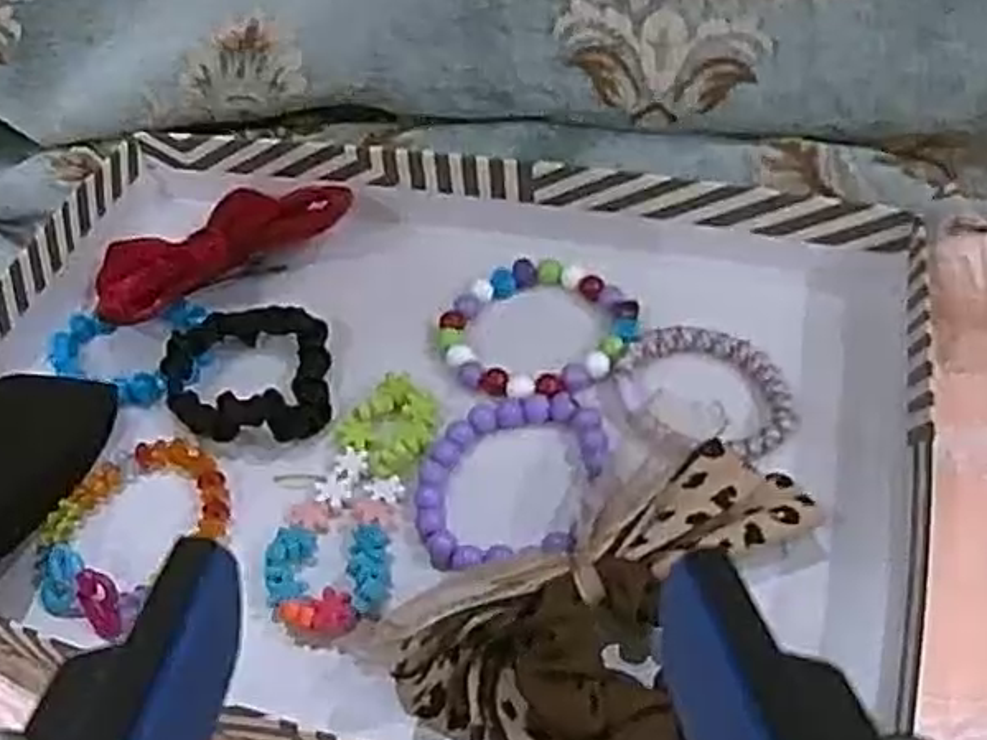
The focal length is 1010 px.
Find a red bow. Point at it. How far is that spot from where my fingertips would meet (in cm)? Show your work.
Where the fingertips would meet: pixel (450, 582), depth ≈ 12.9 cm
Red bow: pixel (142, 276), depth ≈ 37.4 cm
Ahead = object depth − fingertip depth = 37.4 − 12.9 = 24.5 cm
Right of the fingertips ≈ -11.5 cm
Down from the fingertips ≈ -4.7 cm
Distance = √(ahead² + right² + down²) = √(24.5² + (-11.5)² + (-4.7)²) = 27.5 cm
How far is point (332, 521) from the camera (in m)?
0.31
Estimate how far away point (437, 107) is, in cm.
39.9
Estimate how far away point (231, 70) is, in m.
0.40
